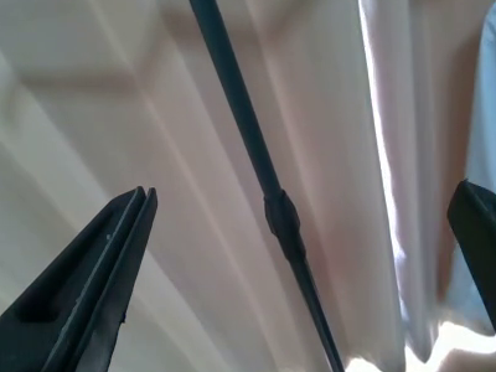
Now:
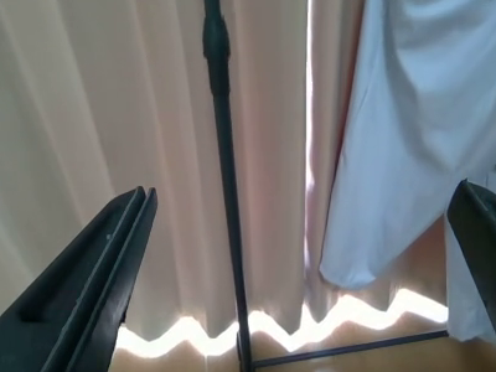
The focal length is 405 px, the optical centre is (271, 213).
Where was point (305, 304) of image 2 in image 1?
[408, 346]
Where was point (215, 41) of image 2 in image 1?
[276, 226]
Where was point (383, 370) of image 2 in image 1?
out of view
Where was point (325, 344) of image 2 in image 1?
out of view
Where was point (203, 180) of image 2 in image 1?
[280, 282]
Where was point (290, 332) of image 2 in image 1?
out of view
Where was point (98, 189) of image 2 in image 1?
[178, 317]
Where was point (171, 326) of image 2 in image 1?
out of view
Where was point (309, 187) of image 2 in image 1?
[392, 257]
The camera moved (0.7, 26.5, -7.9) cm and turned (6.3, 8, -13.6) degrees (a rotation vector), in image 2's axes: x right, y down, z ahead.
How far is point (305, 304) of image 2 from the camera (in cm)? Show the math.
In image 1: (408, 346)
Lens distortion: small
Without the rotation = (408, 346) rotated by (-6.3, -8, 13.6) degrees = (312, 415)
Parallax in y = 415 - 304 = 111 px
Pixels from centre = 415 - 213 = 202 px
Depth = (focal length * move down - pixels from centre * move ahead) / parallax = (405 * 26.5 - 202 * (-7.9)) / 111 = (10732.5 - (-1595.8)) / 111 = 12328.3 / 111 = 111.1 cm
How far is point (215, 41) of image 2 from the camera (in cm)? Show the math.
In image 1: (276, 226)
Lens distortion: small
Without the rotation = (276, 226) rotated by (-6.3, -8, 13.6) degrees = (211, 265)
Parallax in y = 265 - 41 = 224 px
Pixels from centre = 265 - 213 = 52 px
Depth = (focal length * move down - pixels from centre * move ahead) / parallax = (405 * 26.5 - 52 * (-7.9)) / 224 = (10732.5 - (-410.8)) / 224 = 11143.3 / 224 = 49.7 cm
